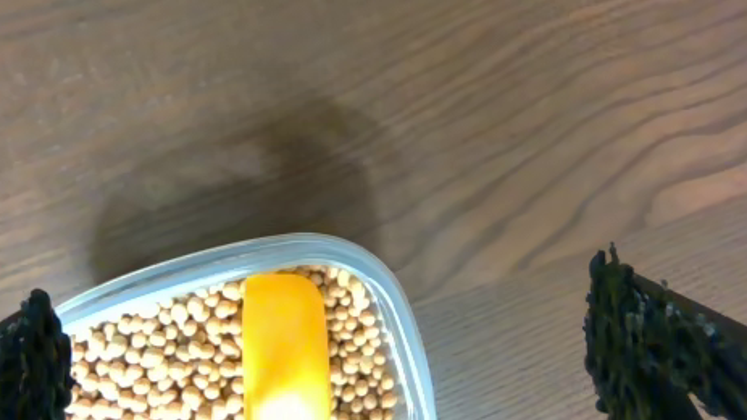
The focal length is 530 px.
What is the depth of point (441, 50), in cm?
28.1
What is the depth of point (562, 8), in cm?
28.8
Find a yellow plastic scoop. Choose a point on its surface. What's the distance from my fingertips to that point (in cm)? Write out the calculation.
Where the fingertips would meet: pixel (305, 331), depth ~ 9.5 cm
Yellow plastic scoop: pixel (287, 391), depth ~ 18.2 cm
Forward = object depth - fingertip depth = 18.2 - 9.5 = 8.7 cm
Right of the fingertips ~ -0.6 cm
Down from the fingertips ~ 5.3 cm
Straight-line distance = sqrt(forward**2 + right**2 + down**2) = sqrt(8.7**2 + (-0.6)**2 + 5.3**2) = 10.2 cm
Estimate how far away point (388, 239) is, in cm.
28.1
